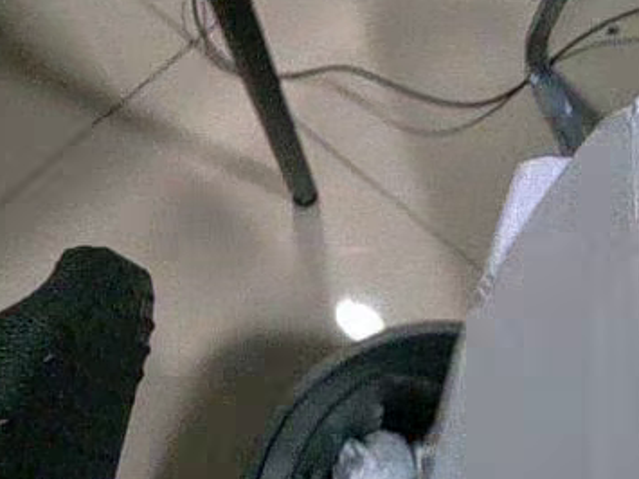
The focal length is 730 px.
Q1. What depth would a depth sensor at the camera report for pixel (407, 265) in meters? Format: JSON
A1. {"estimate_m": 0.738}

Q2. Pixel (445, 94) vs pixel (35, 366): is the first one farther from the camera? Format: JSON
A2. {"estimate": true}

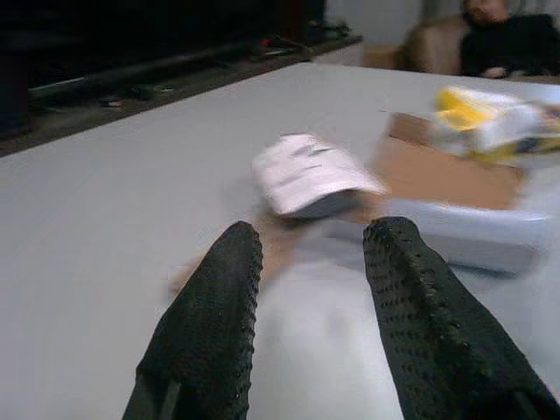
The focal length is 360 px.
Q3. What depth would a depth sensor at the camera report for pixel (475, 322) in meters? Format: JSON
A3. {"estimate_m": 0.061}

Q4. Pixel (415, 237) vs pixel (516, 103): is the first one farther from the camera? Format: JSON
A4. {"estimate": false}

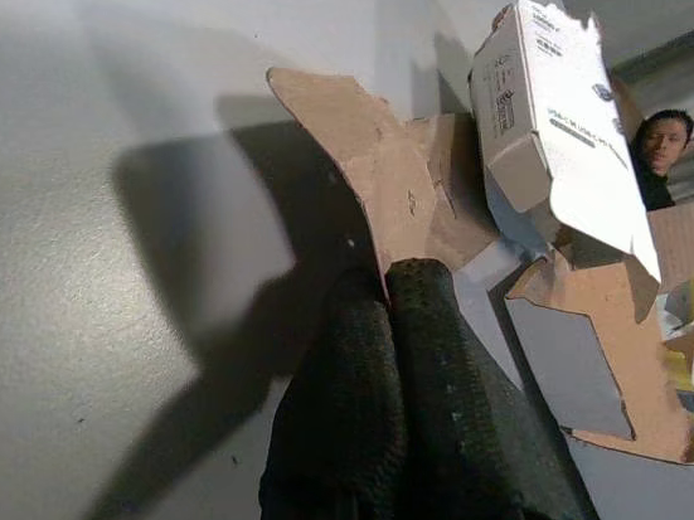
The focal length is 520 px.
Q5. What depth would a depth sensor at the camera report for pixel (180, 295) in meters? Format: JSON
A5. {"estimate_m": 0.087}

Q6. Pixel (415, 426) vs pixel (530, 365): is the first one farther from the camera? Format: JSON
A6. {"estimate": false}

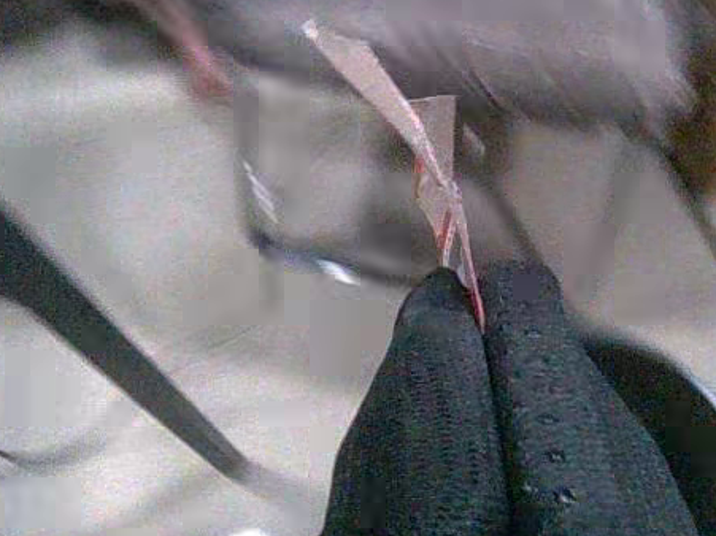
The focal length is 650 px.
Q7. What depth would a depth sensor at the camera report for pixel (642, 53) in meters? Format: JSON
A7. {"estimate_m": 0.509}

Q8. Pixel (192, 15) vs pixel (527, 362): is the first one farther from the camera? Format: JSON
A8. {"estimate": true}

